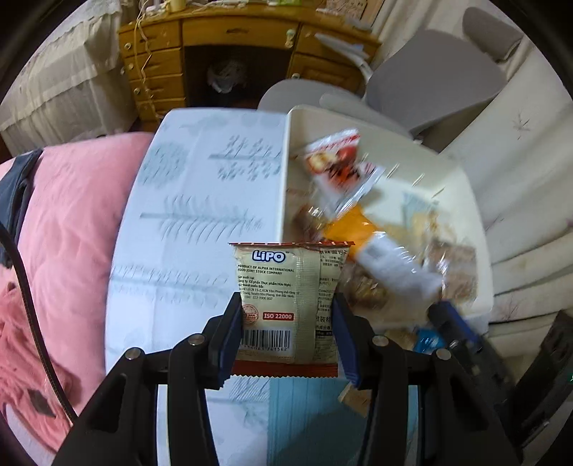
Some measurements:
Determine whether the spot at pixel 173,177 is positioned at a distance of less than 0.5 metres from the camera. Yes
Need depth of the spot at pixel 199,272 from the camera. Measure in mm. 241 millimetres
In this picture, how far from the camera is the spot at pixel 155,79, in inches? 28.6 inches
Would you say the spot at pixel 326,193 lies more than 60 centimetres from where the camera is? No
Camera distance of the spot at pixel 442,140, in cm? 45.3 centimetres
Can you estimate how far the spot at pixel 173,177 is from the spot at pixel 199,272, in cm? 14.2 centimetres
